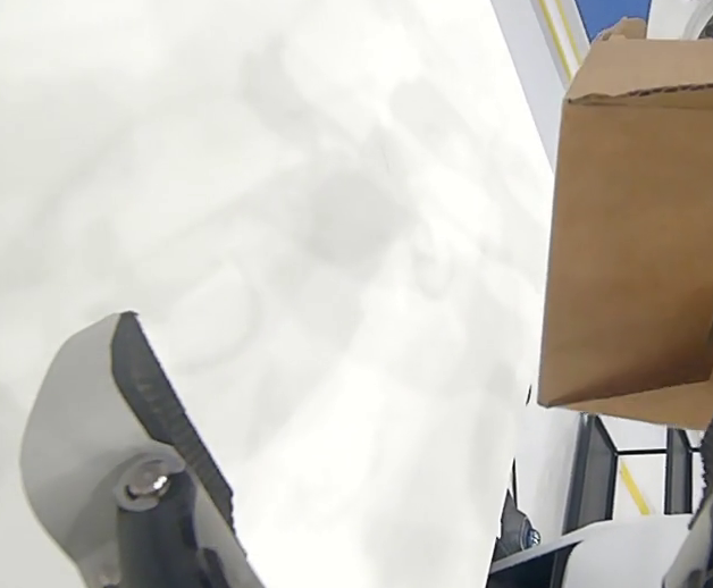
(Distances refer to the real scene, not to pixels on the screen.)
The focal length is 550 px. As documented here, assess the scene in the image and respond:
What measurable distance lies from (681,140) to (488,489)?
1.370 ft

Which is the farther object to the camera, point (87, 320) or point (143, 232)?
point (143, 232)

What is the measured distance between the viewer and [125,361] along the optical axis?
0.330 ft

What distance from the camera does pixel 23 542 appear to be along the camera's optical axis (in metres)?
0.196

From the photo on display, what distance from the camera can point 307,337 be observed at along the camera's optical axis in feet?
1.050

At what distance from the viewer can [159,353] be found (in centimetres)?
24.9

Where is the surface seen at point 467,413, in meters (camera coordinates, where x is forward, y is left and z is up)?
(0.448, -0.092, -0.101)

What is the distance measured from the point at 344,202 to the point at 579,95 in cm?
27.5

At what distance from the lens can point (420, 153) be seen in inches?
17.87

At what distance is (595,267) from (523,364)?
0.468 metres

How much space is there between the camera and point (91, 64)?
25.0cm

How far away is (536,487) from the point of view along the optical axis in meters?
1.850

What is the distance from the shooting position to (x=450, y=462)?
0.416m

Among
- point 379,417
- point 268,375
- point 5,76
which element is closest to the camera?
point 5,76

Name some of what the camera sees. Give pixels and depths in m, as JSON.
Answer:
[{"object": "carton", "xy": [665, 246], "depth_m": 0.105}]

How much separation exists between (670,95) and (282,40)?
298 millimetres

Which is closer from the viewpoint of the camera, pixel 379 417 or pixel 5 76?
pixel 5 76

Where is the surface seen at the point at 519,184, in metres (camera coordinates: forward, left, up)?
(0.625, -0.189, 0.130)
